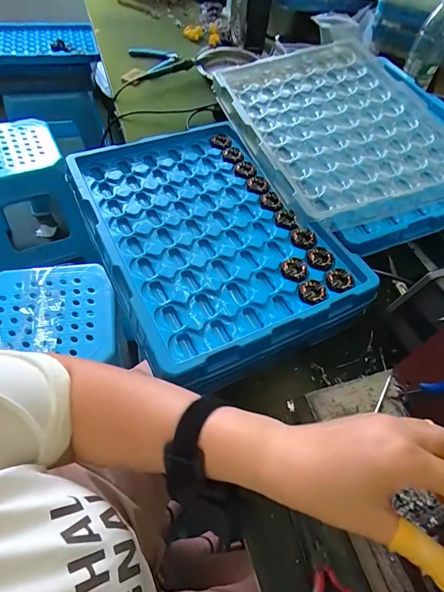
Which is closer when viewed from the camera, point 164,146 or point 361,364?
point 361,364

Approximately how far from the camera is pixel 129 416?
0.30 m

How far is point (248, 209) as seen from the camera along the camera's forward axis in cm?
51.0

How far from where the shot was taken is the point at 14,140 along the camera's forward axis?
129.3cm

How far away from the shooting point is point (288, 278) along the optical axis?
43.5 cm

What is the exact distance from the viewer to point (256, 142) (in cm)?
53.3

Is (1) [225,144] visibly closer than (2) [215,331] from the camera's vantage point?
No

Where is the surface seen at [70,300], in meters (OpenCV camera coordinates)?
(-0.338, 0.009, 0.828)

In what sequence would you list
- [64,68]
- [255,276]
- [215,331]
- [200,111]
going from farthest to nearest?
[64,68]
[200,111]
[255,276]
[215,331]

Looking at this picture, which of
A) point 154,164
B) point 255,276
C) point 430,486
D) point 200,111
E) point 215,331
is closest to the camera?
point 430,486

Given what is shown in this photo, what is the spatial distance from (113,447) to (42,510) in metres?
0.08

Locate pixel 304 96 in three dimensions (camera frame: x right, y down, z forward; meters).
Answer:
(0.134, -0.323, 0.601)

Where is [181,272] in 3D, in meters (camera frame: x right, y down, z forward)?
(-0.047, -0.028, 0.436)

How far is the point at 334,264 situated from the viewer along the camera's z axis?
45.2 cm

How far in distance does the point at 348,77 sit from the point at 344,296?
0.44m

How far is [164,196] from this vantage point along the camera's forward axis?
1.671ft

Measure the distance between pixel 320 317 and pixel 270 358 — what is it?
0.07m

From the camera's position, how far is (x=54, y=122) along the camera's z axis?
176.7 centimetres

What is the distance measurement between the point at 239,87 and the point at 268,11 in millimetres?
387

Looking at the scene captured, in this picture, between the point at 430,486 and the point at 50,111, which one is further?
the point at 50,111

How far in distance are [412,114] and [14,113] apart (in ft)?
5.34

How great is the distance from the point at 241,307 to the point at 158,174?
0.25 m

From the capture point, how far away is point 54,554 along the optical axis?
213 millimetres
